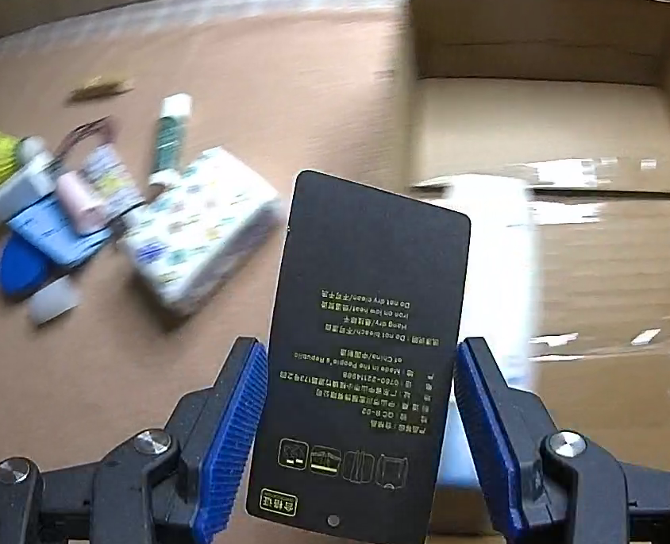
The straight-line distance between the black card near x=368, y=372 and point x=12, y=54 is 54.3 cm.
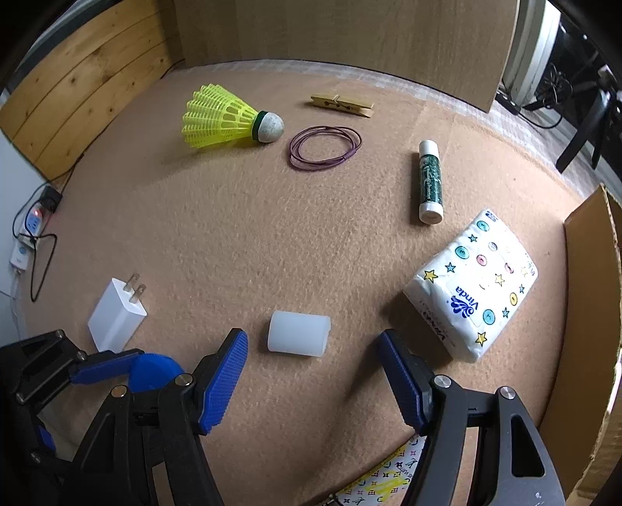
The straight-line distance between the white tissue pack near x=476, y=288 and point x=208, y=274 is 15.4 cm.
